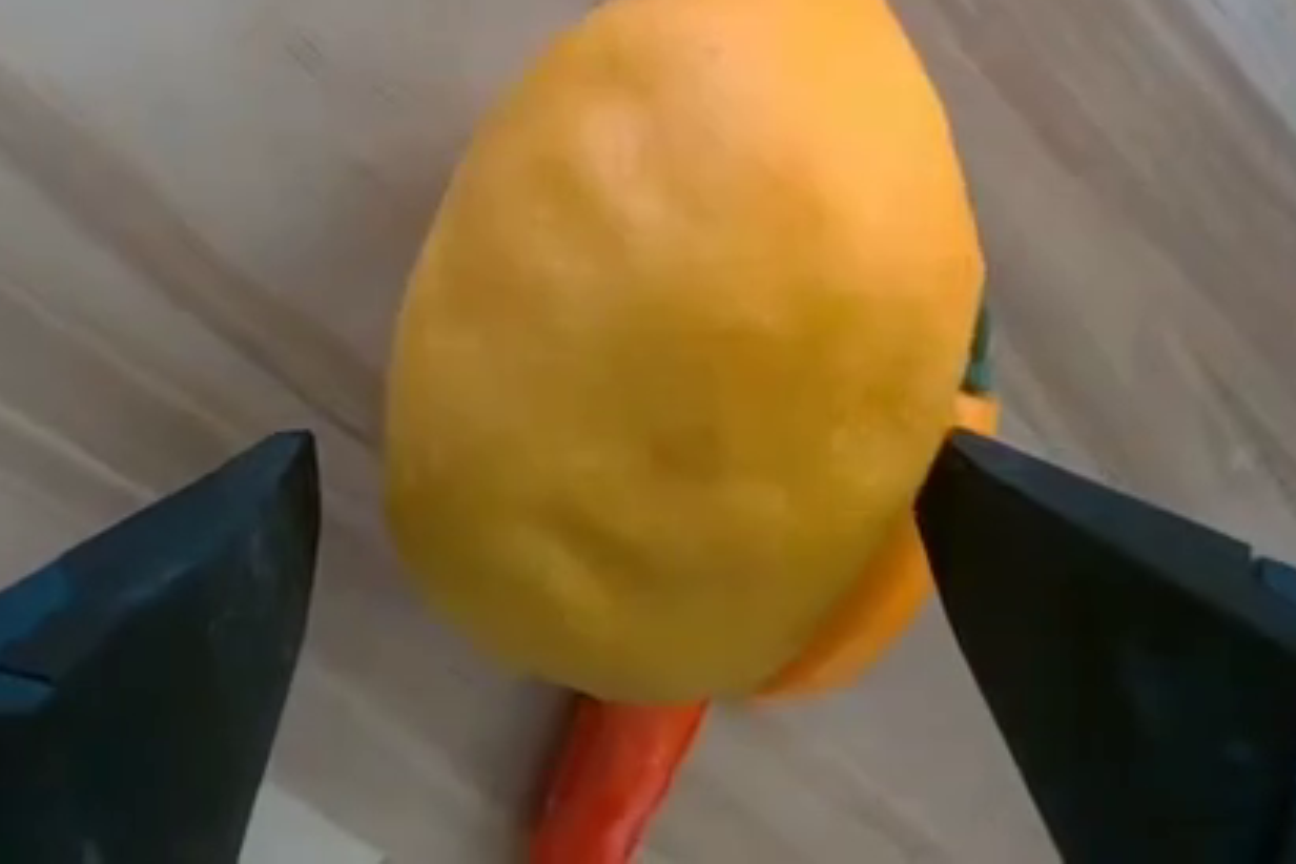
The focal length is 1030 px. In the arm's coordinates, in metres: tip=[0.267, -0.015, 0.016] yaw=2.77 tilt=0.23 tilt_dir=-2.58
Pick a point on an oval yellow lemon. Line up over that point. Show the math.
Oval yellow lemon: at (679, 329)
Where the gripper would land: (642, 473)
Error right in the picture ≈ -0.002 m
Error up in the picture ≈ 0.020 m
Picture right, in the arm's axes = (cos(yaw), sin(yaw)) = (cos(2.77), sin(2.77)) = (-0.932, 0.363)
Picture up, in the arm's axes = (-sin(yaw), cos(yaw)) = (-0.363, -0.932)
Move = error right · picture right + error up · picture up = -0.002 · (-0.932, 0.363) + 0.020 · (-0.363, -0.932) = (-0.005, -0.019) m
New position = tip + move = (0.267, -0.015) + (-0.005, -0.019) = (0.262, -0.034) m
Length of the move = √((-0.005)² + (-0.019)²) = 0.01965 m
Lined up before moving (within 0.02 m)? 0.01965 < 0.02, so yes
